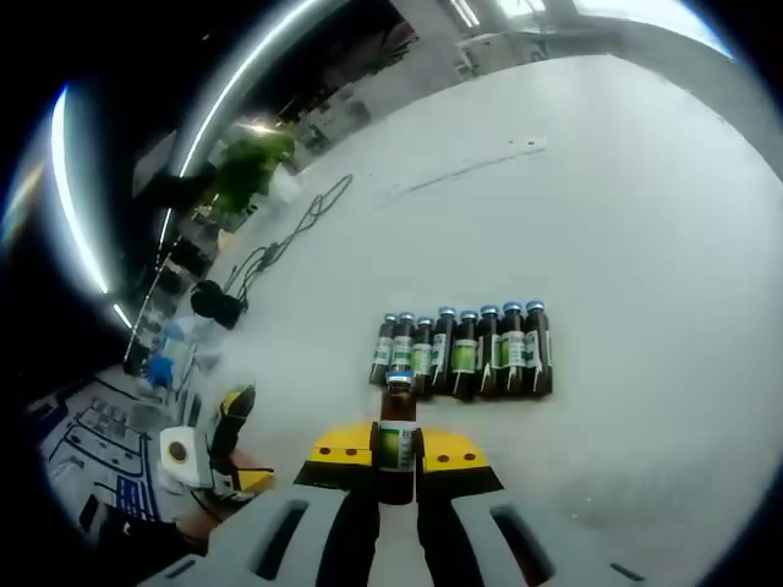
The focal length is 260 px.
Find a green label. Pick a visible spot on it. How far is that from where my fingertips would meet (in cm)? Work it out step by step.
Where the fingertips would meet: at (426, 407), depth: about 12.8 cm
Green label: at (463, 355), depth: about 18.0 cm
Ahead = object depth - fingertip depth = 18.0 - 12.8 = 5.2 cm
Right of the fingertips: about 3.0 cm
Down from the fingertips: about -1.7 cm
Distance = sqrt(ahead^2 + right^2 + down^2) = sqrt(5.2^2 + 3.0^2 + (-1.7)^2) = 6.2 cm
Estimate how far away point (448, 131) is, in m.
0.419
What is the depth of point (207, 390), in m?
0.481
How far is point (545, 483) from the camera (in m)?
0.118
